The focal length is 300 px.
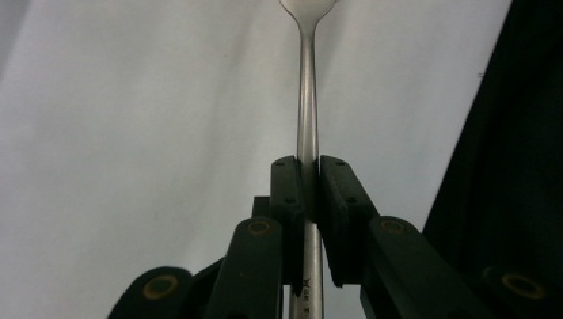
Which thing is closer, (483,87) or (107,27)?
(107,27)

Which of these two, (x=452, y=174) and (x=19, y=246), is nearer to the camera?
(x=19, y=246)

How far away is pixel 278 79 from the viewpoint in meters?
0.161

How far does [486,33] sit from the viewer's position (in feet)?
0.570

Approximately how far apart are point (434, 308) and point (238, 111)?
0.132 metres

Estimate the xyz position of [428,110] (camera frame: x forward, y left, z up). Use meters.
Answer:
(0.171, -0.086, 0.029)

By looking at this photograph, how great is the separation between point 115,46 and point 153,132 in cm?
4.7

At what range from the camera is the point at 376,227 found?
0.067 metres

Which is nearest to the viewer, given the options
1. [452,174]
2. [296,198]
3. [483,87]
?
[296,198]

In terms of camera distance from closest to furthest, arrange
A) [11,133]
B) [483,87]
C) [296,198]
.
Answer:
1. [296,198]
2. [11,133]
3. [483,87]

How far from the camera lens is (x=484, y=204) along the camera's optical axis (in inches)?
8.14

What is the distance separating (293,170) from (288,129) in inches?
3.05

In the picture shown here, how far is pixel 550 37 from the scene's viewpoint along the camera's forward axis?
0.680ft

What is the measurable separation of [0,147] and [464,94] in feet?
0.826

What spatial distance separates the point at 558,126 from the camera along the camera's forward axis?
0.629ft

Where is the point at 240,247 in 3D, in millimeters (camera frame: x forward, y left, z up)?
(62, 9, -19)

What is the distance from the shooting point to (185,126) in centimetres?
15.6

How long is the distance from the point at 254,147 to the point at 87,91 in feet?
0.293

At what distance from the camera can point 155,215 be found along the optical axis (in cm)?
15.6

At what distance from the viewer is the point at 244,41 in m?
0.158

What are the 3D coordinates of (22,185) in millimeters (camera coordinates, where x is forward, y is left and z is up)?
(148, 130, -13)

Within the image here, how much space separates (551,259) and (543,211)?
3.1cm

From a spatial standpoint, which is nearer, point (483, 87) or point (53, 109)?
point (53, 109)
